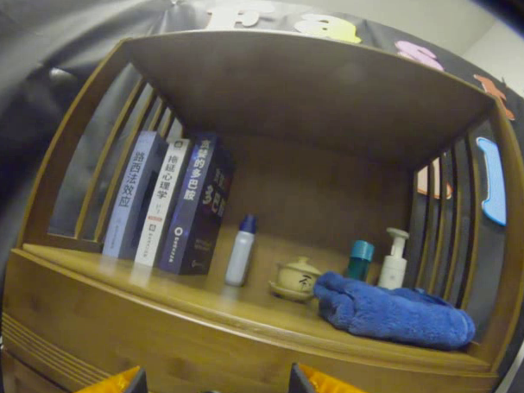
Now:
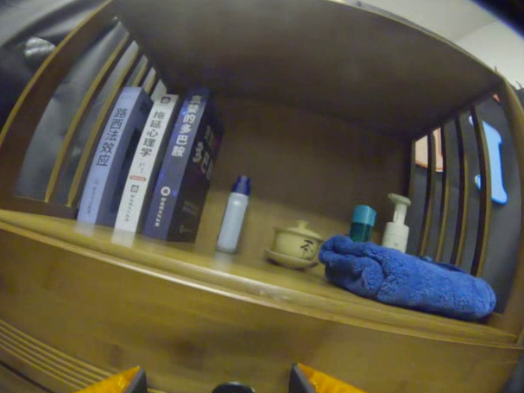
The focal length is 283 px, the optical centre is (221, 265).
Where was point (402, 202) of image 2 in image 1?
[400, 235]
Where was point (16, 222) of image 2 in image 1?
[50, 258]
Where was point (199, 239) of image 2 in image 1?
[212, 272]
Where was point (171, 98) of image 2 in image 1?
[183, 143]
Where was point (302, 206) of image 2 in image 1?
[306, 240]
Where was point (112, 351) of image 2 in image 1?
[124, 363]
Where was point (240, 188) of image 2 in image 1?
[247, 227]
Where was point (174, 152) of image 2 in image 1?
[186, 195]
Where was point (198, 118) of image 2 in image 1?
[207, 163]
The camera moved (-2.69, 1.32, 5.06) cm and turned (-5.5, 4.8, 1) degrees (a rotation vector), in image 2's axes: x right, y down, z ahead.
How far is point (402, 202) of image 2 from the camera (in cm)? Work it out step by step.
In image 1: (400, 235)
Lens distortion: too large to triangulate
Depth by eye ≈ 40.4 cm
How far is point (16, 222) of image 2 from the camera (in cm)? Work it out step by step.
In image 1: (50, 258)
Lens distortion: too large to triangulate
Depth by eye ≈ 18.7 cm
